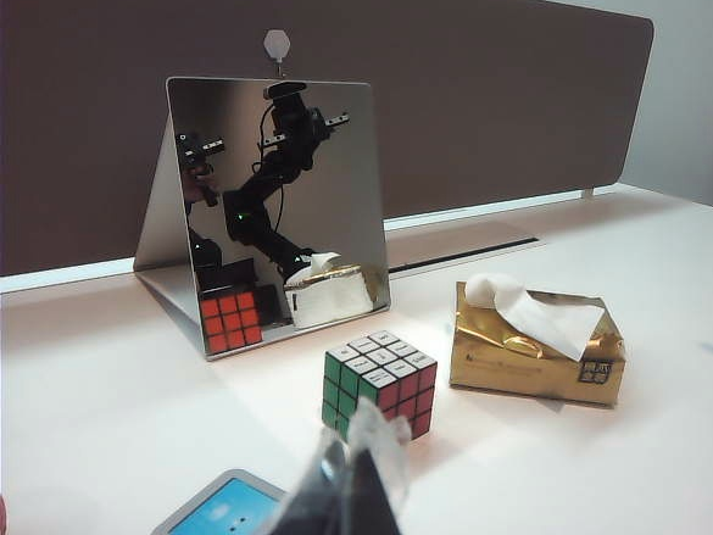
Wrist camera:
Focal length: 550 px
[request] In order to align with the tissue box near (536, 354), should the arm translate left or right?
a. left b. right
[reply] b
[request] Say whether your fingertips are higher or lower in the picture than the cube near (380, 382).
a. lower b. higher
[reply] a
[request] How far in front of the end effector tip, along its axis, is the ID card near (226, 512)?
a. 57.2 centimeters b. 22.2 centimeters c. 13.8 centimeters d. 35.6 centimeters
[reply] c
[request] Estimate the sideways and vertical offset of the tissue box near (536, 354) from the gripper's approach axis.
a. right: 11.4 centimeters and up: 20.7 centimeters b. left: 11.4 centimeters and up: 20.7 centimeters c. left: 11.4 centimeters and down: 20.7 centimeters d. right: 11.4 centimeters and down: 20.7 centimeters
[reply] d
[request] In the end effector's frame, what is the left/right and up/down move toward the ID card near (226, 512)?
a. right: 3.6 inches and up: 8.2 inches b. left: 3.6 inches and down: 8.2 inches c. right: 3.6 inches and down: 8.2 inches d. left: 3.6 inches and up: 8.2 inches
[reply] b
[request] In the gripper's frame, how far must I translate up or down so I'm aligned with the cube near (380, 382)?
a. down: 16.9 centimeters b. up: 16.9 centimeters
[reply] a
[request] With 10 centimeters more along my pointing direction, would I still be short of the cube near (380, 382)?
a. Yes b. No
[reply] a
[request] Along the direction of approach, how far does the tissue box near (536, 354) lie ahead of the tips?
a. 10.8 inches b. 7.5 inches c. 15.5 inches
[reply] a
